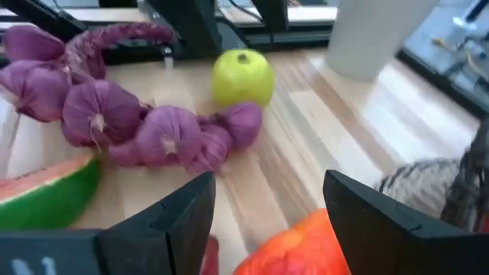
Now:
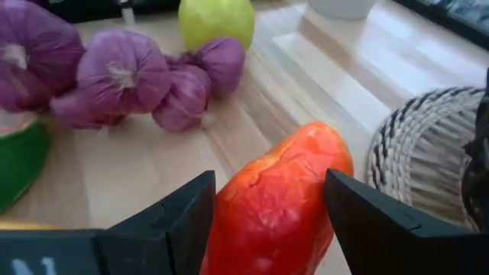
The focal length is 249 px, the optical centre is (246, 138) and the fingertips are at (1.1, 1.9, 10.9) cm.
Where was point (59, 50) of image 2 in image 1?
[126, 118]
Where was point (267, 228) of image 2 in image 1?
out of view
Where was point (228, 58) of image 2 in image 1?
[248, 122]
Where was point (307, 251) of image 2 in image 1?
out of view
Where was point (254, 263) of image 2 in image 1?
out of view
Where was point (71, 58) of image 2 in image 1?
[132, 122]
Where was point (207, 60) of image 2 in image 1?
[230, 122]
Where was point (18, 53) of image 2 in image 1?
[100, 121]
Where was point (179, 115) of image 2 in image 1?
[204, 167]
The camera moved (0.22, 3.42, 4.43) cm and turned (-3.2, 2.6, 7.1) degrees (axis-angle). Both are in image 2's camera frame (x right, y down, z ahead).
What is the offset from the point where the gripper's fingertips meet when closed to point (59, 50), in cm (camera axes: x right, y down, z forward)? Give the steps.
Same point in image 1: (126, 118)
Lens distortion: small
With the camera's turn undone = (126, 118) rotated by (3.2, -2.6, -7.1) degrees = (109, 119)
Parallax in y = 119 - 50 = 69 px
Pixels from centre = 119 - 138 = -19 px
Depth = (focal length * move down - pixels from centre * move ahead) / parallax = (249 * 3.42 - (-19) * 4.43) / 69 = (851.58 - (-84.17)) / 69 = 935.75 / 69 = 13.6 cm
Right of the camera ≈ -10.4 cm
Down from the camera ≈ -4.9 cm
From the fingertips = (right, down, depth) - fingertips = (-10.4, -4.9, 13.6) - (1.1, 1.9, 10.9) = (-11.5, -6.8, 2.7) cm
If I closed now, would that point be between the fingertips? no
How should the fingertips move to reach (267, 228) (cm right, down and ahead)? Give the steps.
Same point in image 1: out of view, so can't triangulate
Depth by eye ≈ 9.5 cm
Right of the camera = (x - centre x) * depth / focal length = (267 - 246) * 9.5 / 249 = 0.8 cm
Down from the camera = (y - centre y) * depth / focal length = (228 - 138) * 9.5 / 249 = 3.4 cm
From the fingertips = (right, down, depth) - fingertips = (0.8, 3.4, 9.5) - (1.1, 1.9, 10.9) = (-0.3, 1.5, -1.4) cm
If I closed now, would that point be between the fingertips? yes
